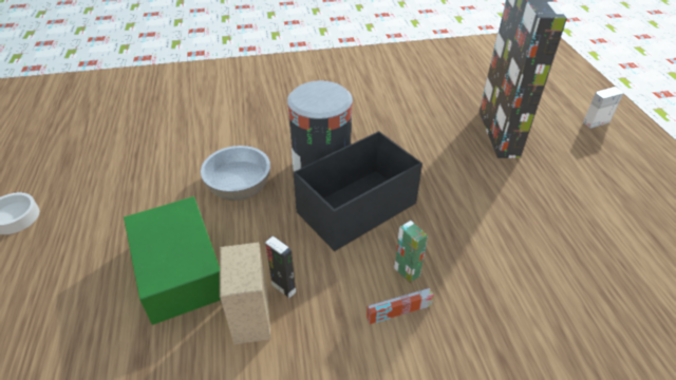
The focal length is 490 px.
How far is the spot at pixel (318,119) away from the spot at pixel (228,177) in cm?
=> ~15.1 cm.
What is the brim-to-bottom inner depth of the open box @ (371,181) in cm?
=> ~6.2 cm.
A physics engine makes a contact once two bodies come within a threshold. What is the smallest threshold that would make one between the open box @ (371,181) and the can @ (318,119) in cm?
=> ~0.8 cm.
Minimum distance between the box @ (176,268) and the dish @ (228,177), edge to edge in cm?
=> ~3.5 cm.
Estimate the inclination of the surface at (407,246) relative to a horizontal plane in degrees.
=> ~90 degrees.
